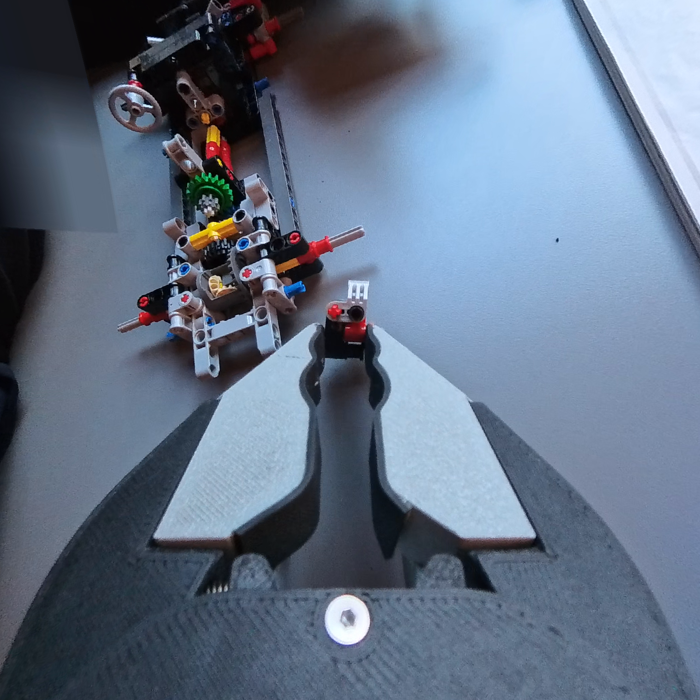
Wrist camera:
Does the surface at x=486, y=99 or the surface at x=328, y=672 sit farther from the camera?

The surface at x=486, y=99.

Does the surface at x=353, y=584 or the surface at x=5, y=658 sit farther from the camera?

The surface at x=5, y=658.

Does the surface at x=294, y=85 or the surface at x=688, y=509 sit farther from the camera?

The surface at x=294, y=85.

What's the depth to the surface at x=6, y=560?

0.184 m.

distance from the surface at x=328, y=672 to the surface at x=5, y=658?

0.227 m.

